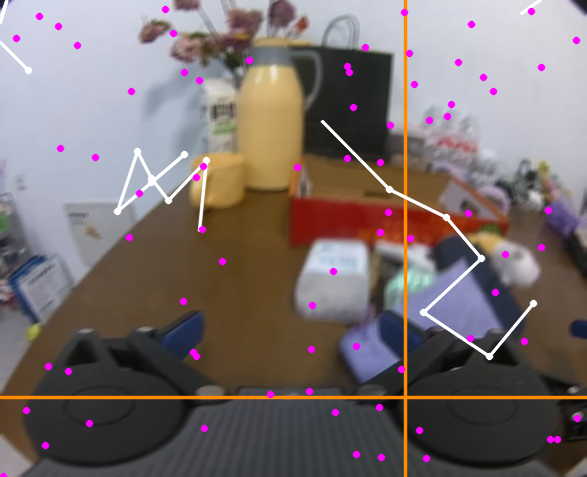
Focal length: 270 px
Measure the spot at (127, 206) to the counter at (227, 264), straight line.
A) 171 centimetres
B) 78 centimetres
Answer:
B)
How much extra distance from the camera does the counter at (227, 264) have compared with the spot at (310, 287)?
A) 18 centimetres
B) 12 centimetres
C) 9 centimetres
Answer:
C)
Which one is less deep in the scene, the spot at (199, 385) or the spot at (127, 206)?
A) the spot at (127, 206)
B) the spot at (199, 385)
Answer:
B)
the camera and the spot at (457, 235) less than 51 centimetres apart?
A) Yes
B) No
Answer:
A)
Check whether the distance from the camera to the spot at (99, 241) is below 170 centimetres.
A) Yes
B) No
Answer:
A)
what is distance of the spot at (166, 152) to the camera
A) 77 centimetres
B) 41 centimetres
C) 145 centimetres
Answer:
A)
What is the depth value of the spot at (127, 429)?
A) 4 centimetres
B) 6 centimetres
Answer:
A)
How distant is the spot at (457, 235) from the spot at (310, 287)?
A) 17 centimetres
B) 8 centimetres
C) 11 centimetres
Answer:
A)
